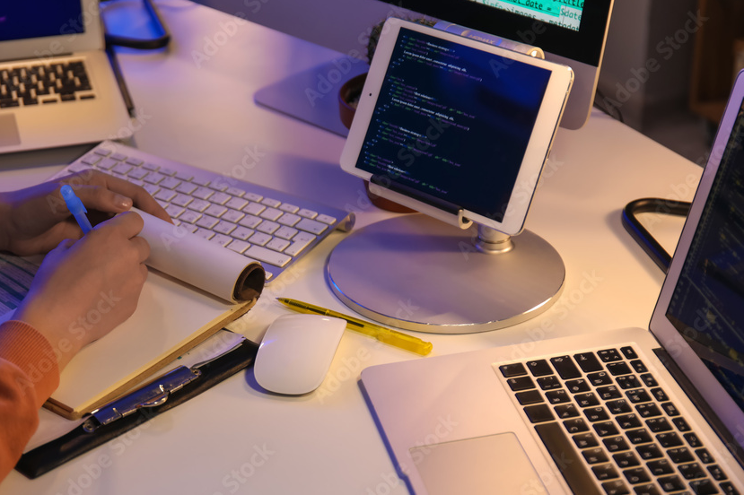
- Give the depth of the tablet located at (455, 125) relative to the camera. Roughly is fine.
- About 84 centimeters.
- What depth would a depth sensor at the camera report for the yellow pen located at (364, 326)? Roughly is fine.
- I'd estimate 82 centimeters.
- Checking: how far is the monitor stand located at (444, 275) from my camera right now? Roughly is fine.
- It's about 85 centimeters away.
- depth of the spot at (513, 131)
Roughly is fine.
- It's 81 centimeters away.
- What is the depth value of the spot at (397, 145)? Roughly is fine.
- It's about 86 centimeters away.
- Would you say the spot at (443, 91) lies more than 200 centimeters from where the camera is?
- No.
